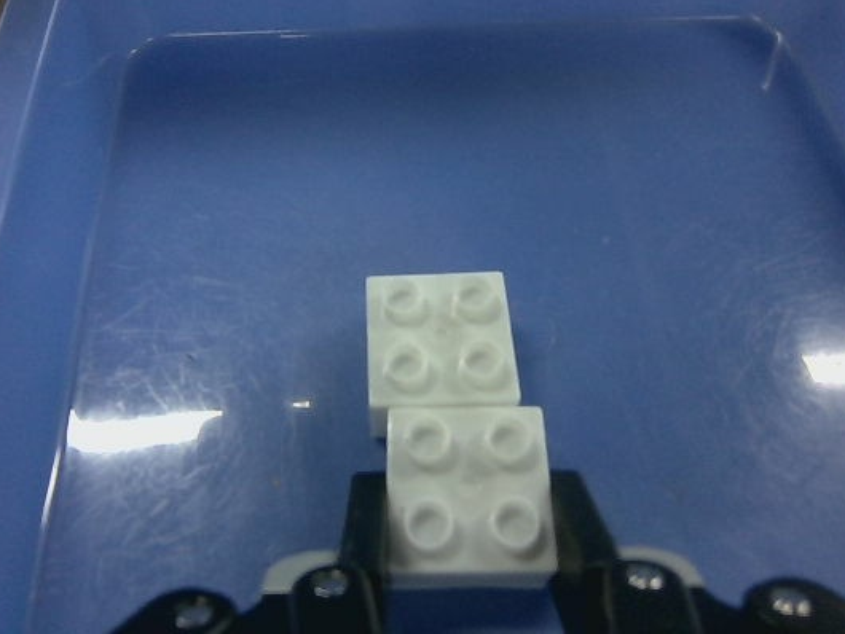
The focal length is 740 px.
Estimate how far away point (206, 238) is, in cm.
19.8
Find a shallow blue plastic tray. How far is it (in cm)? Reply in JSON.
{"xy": [643, 112], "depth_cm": 22.9}
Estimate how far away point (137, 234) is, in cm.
19.8
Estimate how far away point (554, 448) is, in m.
0.169
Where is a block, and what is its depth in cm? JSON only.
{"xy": [469, 513], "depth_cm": 13.9}
